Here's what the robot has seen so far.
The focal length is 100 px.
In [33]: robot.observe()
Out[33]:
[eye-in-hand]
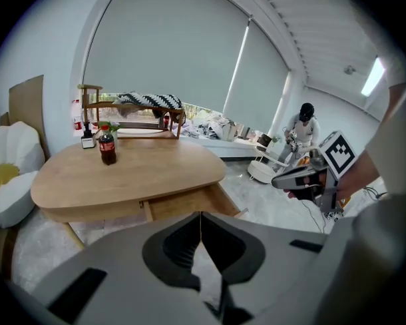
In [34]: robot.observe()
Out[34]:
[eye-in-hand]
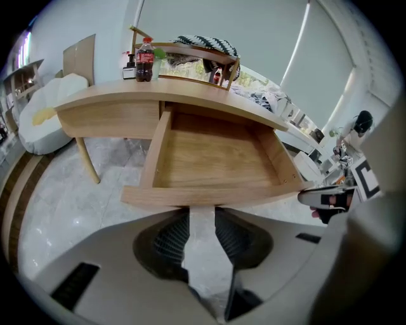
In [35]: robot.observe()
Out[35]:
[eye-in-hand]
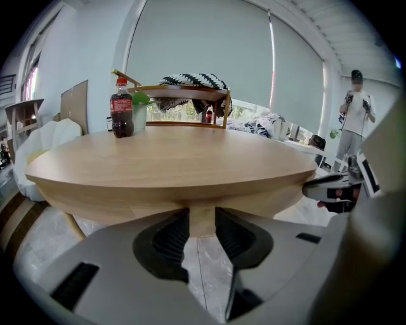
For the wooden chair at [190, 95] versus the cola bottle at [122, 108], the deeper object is the wooden chair.
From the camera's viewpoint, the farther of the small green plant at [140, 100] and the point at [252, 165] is the small green plant at [140, 100].
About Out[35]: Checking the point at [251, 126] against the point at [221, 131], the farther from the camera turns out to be the point at [251, 126].
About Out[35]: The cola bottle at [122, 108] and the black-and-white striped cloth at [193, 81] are 38.3cm apart.
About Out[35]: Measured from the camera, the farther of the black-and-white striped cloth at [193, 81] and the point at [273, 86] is the point at [273, 86].
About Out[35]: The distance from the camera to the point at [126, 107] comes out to 18.7cm.
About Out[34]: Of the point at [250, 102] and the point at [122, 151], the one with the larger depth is the point at [122, 151].
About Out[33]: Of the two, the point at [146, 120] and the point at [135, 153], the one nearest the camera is the point at [135, 153].
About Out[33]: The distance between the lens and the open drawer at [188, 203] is 42.8cm.
